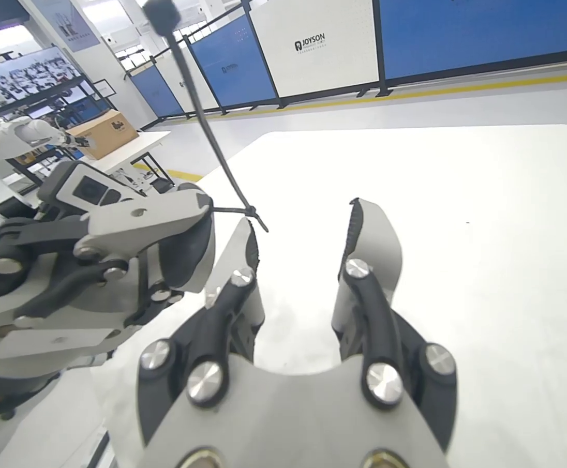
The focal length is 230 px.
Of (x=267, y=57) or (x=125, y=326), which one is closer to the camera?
(x=125, y=326)

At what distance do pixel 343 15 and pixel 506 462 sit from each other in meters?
2.771

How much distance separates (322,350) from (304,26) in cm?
289.2

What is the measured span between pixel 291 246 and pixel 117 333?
0.208m

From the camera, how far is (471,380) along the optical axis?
0.158 m

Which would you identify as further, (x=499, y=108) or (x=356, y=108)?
(x=356, y=108)

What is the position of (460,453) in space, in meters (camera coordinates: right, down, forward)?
(0.112, 0.138, 0.140)

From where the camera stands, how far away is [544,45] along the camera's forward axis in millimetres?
1223

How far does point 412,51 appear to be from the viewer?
68.61 inches

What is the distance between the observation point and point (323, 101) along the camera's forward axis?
2497 mm

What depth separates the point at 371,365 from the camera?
0.196 ft

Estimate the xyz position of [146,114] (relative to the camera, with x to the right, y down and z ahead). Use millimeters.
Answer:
(-2451, -2213, 4463)

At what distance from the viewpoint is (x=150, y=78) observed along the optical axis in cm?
401.6

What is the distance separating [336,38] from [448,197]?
101.79 inches

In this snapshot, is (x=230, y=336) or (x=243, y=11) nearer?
(x=230, y=336)

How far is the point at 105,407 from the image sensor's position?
0.909 ft

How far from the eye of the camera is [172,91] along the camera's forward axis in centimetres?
404.3
